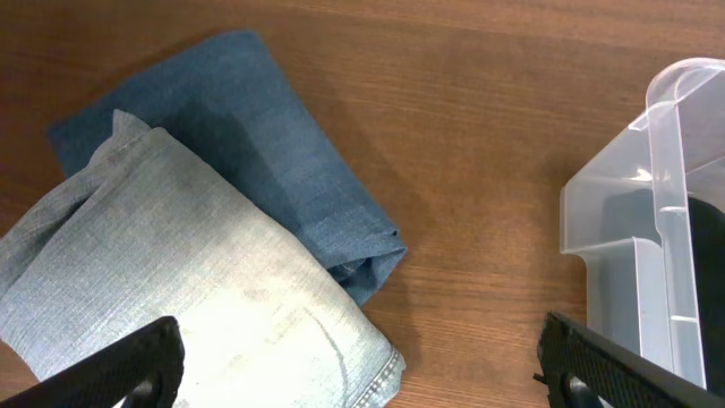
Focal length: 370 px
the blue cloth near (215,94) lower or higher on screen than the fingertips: Higher
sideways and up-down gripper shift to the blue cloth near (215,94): Left 0.116 m, up 0.023 m
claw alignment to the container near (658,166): Right 0.144 m, up 0.011 m
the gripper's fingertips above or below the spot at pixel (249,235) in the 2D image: Below
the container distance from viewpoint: 0.177 m
